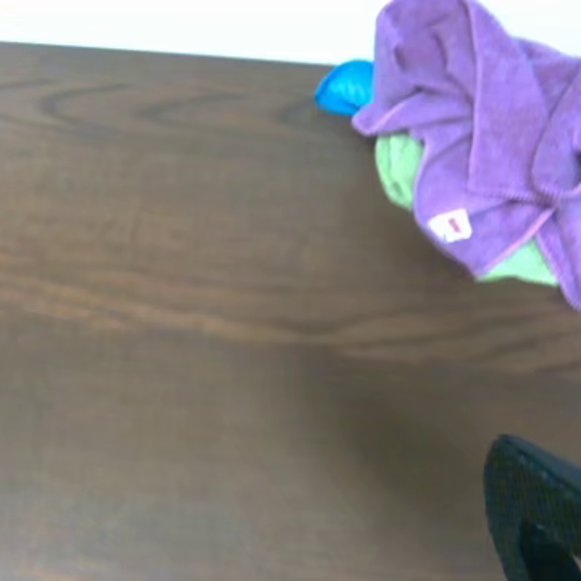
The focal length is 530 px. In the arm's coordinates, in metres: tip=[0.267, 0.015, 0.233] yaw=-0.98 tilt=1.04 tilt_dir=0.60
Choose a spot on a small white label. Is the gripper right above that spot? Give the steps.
Small white label: at (452, 226)
Spot straight below the gripper: below the image
Offset right in the image ≈ 0.168 m
Offset up in the image ≈ 0.236 m
Image right, in the arm's axes = (cos(yaw), sin(yaw)) = (cos(-0.98), sin(-0.98)) = (0.557, -0.830)
Image up, in the arm's axes = (-sin(yaw), cos(yaw)) = (0.830, 0.557)
Move = offset right × image right + offset up × image up = 0.168 × (0.557, -0.830) + 0.236 × (0.830, 0.557) = (0.289, -0.008) m
New position = tip + move = (0.267, 0.015) + (0.289, -0.008) = (0.556, 0.007) m
Length of the move = √(0.289² + (-0.008)²) = 0.289 m
Lined up (within 0.02 m)? 0.289 ≥ 0.02, so no
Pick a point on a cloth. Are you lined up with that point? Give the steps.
Cloth: at (544, 126)
Spot straight below the gripper: below the image
Offset right in the image ≈ 0.223 m
Offset up in the image ≈ 0.278 m
Image right, in the arm's axes = (cos(yaw), sin(yaw)) = (cos(-0.98), sin(-0.98)) = (0.557, -0.830)
Image up, in the arm's axes = (-sin(yaw), cos(yaw)) = (0.830, 0.557)
Move = offset right × image right + offset up × image up = 0.223 × (0.557, -0.830) + 0.278 × (0.830, 0.557) = (0.355, -0.030) m
New position = tip + move = (0.267, 0.015) + (0.355, -0.030) = (0.622, -0.015) m
Length of the move = √(0.355² + (-0.030)²) = 0.356 m
Lined up (within 0.02 m)? 0.356 ≥ 0.02, so no
